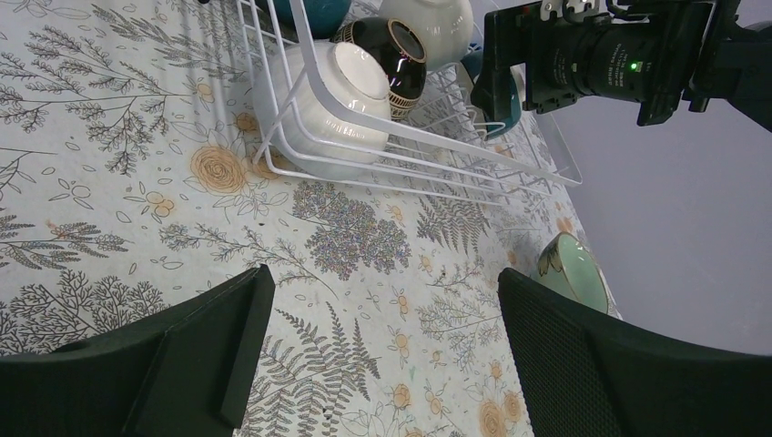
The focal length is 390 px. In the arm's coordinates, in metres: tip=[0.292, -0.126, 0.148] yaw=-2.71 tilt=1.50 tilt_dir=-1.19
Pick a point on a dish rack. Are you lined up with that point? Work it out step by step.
Dish rack: pixel (441, 161)
Going straight down, the gripper lands at: (233, 353)
Error right in the picture ≈ 0.207 m
Error up in the picture ≈ 0.285 m
Picture right, in the arm's axes = (cos(yaw), sin(yaw)) = (cos(-2.71), sin(-2.71)) = (-0.908, -0.418)
Picture up, in the arm's axes = (-sin(yaw), cos(yaw)) = (0.418, -0.908)
Move = error right * picture right + error up * picture up = 0.207 * (-0.908, -0.418) + 0.285 * (0.418, -0.908) = (-0.069, -0.345) m
Target = tip + move = (0.292, -0.126) + (-0.069, -0.345) = (0.223, -0.471) m
Length of the move = sqrt((-0.069)^2 + (-0.345)^2) = 0.352 m
Lined up (within 0.02 m)? 0.352 >= 0.02, so no
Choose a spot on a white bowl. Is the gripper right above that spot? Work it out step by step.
White bowl: pixel (352, 73)
Going straight down, the gripper lands at: (233, 353)
Error right in the picture ≈ 0.007 m
Error up in the picture ≈ 0.183 m
Picture right, in the arm's axes = (cos(yaw), sin(yaw)) = (cos(-2.71), sin(-2.71)) = (-0.908, -0.418)
Picture up, in the arm's axes = (-sin(yaw), cos(yaw)) = (0.418, -0.908)
Move = error right * picture right + error up * picture up = 0.007 * (-0.908, -0.418) + 0.183 * (0.418, -0.908) = (0.070, -0.169) m
Target = tip + move = (0.292, -0.126) + (0.070, -0.169) = (0.362, -0.295) m
Length of the move = sqrt(0.070^2 + (-0.169)^2) = 0.183 m
Lined up (within 0.02 m)? 0.183 >= 0.02, so no
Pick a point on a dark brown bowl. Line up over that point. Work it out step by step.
Dark brown bowl: pixel (381, 35)
Going straight down, the gripper lands at: (233, 353)
Error right in the picture ≈ 0.040 m
Error up in the picture ≈ 0.282 m
Picture right, in the arm's axes = (cos(yaw), sin(yaw)) = (cos(-2.71), sin(-2.71)) = (-0.908, -0.418)
Picture up, in the arm's axes = (-sin(yaw), cos(yaw)) = (0.418, -0.908)
Move = error right * picture right + error up * picture up = 0.040 * (-0.908, -0.418) + 0.282 * (0.418, -0.908) = (0.082, -0.273) m
Target = tip + move = (0.292, -0.126) + (0.082, -0.273) = (0.374, -0.399) m
Length of the move = sqrt(0.082^2 + (-0.273)^2) = 0.285 m
Lined up to begin with (within 0.02 m)? 0.285 >= 0.02, so no
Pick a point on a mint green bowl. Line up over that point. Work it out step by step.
Mint green bowl: pixel (563, 277)
Going straight down, the gripper lands at: (233, 353)
Error right in the picture ≈ 0.353 m
Error up in the picture ≈ 0.148 m
Picture right, in the arm's axes = (cos(yaw), sin(yaw)) = (cos(-2.71), sin(-2.71)) = (-0.908, -0.418)
Picture up, in the arm's axes = (-sin(yaw), cos(yaw)) = (0.418, -0.908)
Move = error right * picture right + error up * picture up = 0.353 * (-0.908, -0.418) + 0.148 * (0.418, -0.908) = (-0.259, -0.282) m
Target = tip + move = (0.292, -0.126) + (-0.259, -0.282) = (0.033, -0.408) m
Length of the move = sqrt((-0.259)^2 + (-0.282)^2) = 0.383 m
Lined up to begin with (within 0.02 m)? 0.383 >= 0.02, so no
